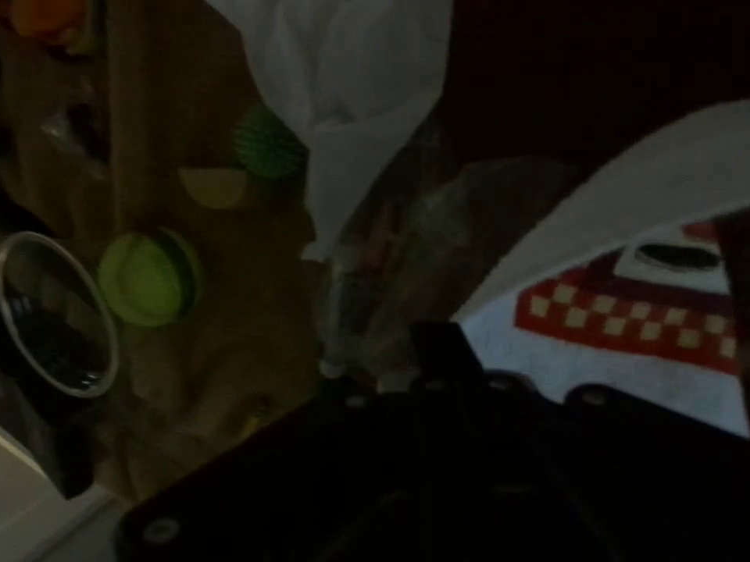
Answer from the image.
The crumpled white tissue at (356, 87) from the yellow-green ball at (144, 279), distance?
The distance is about 174 mm.
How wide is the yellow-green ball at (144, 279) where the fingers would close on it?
About 61 mm.
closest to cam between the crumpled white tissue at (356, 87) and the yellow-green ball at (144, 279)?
I'd say the crumpled white tissue.
